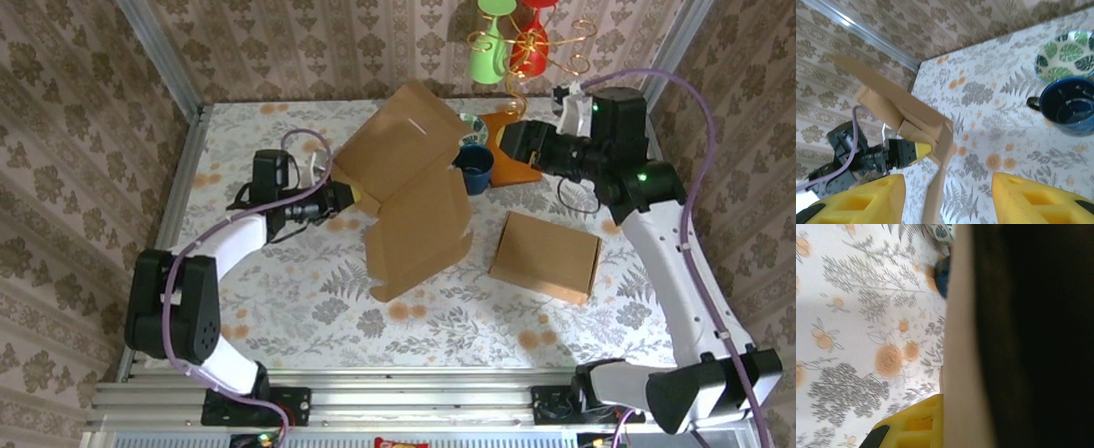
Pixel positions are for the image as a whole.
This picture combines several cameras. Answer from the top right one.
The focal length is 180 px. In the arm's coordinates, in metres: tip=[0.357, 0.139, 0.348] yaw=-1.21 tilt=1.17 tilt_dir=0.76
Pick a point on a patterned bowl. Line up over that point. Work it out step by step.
Patterned bowl: at (1066, 54)
Where the gripper would land: (1083, 211)
Error right in the image ≈ 0.085 m (measured in the arm's xy plane; from this camera angle, the point appears left of the landing spot)
Error up in the image ≈ 0.298 m
Image right, in the arm's axes = (cos(yaw), sin(yaw)) = (cos(-1.21), sin(-1.21)) = (0.353, -0.936)
Image up, in the arm's axes = (-sin(yaw), cos(yaw)) = (0.936, 0.353)
Move = error right × image right + error up × image up = 0.085 × (0.353, -0.936) + 0.298 × (0.936, 0.353) = (0.309, 0.026) m
Goal = tip + move = (0.357, 0.139) + (0.309, 0.026) = (0.666, 0.165) m
Distance to move = √(0.309² + 0.026²) = 0.310 m
Lined up to begin with (within 0.02 m)? 0.310 ≥ 0.02, so no
